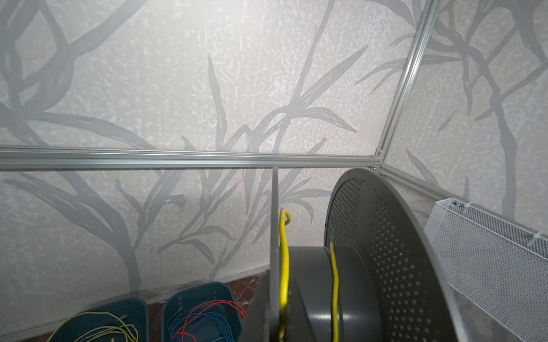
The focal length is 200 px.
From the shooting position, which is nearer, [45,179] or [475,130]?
[45,179]

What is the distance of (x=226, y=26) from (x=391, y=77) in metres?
0.560

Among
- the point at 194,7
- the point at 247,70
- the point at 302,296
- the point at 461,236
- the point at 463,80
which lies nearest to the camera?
the point at 302,296

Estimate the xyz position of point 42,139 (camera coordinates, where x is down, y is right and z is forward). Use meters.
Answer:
(-0.053, -0.416, 0.375)

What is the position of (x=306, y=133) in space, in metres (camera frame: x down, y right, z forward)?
(-0.109, 0.099, 0.621)

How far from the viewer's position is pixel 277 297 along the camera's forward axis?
2.92 inches

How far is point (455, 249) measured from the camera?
54.9 centimetres

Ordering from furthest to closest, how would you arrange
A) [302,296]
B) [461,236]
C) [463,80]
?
[463,80] → [461,236] → [302,296]

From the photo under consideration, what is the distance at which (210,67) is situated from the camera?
0.448 m

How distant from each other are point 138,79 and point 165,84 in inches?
1.79

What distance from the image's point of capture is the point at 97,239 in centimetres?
47.8

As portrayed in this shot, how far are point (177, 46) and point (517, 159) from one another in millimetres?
819

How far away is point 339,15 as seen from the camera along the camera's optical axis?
0.526 metres

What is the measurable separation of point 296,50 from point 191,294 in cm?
64.8

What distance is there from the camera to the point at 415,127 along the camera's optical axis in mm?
687

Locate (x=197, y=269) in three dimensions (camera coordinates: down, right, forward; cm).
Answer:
(28.3, -23.4, 63.1)

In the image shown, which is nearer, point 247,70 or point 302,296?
point 302,296

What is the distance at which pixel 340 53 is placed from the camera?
569 mm

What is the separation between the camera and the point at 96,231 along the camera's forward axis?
0.471 m

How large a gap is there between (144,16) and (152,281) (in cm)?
59.5

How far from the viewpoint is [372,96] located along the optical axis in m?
0.681

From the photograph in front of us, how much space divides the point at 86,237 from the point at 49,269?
94 mm

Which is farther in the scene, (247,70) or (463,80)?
(463,80)
